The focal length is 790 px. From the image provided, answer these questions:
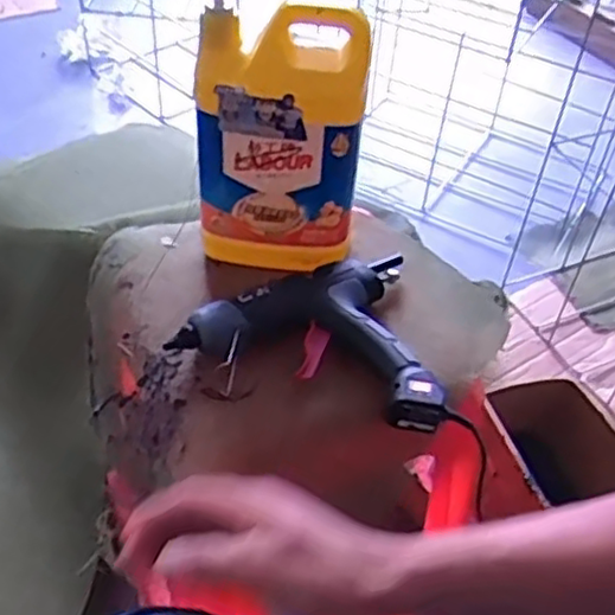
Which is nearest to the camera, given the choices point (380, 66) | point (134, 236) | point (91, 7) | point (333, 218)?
point (333, 218)

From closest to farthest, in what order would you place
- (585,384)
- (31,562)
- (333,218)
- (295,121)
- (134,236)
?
(295,121) → (333,218) → (134,236) → (31,562) → (585,384)

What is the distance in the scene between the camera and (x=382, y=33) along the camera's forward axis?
67.42 inches

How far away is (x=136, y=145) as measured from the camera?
4.843 feet

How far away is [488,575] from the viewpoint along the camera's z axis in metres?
0.45

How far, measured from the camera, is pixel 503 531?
468mm

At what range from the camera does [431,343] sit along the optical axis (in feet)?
2.43

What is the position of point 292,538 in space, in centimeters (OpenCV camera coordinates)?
(-0.9, 13.1, 44.4)

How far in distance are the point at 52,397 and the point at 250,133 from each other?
60.8 centimetres

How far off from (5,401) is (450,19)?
1.03 metres

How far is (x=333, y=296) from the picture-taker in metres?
0.69

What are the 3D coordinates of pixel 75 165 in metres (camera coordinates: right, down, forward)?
(-0.403, -0.247, 1.370)

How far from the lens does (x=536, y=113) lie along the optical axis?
1.81 m

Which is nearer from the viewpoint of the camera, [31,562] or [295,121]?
[295,121]

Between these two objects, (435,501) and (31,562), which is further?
(31,562)

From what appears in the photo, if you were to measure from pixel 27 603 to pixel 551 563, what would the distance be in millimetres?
757

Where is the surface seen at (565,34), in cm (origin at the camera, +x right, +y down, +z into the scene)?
(63.4, -66.9, 193.0)

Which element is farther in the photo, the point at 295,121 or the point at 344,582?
the point at 295,121

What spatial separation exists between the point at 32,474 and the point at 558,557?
822 millimetres

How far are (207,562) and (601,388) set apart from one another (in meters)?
0.87

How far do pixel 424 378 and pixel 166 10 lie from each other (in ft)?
4.28

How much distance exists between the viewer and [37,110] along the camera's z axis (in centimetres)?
189.4

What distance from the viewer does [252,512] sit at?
45.6cm
